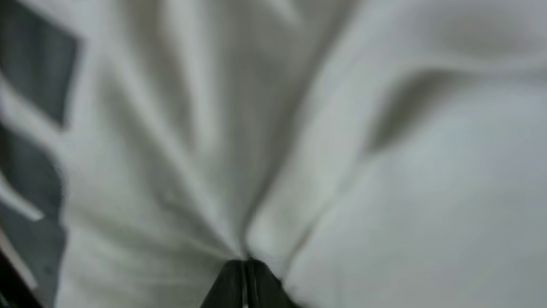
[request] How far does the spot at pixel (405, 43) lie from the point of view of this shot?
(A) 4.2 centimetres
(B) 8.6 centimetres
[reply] B
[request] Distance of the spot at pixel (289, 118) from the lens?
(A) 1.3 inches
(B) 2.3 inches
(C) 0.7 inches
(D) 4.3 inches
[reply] D
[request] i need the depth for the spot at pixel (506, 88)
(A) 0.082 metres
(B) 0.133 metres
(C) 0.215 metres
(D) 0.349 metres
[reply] A
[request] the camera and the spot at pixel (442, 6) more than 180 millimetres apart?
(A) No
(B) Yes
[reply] A
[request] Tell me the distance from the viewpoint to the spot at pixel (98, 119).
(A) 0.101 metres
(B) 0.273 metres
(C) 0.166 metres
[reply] C
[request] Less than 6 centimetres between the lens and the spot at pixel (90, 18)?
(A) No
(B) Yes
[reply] A
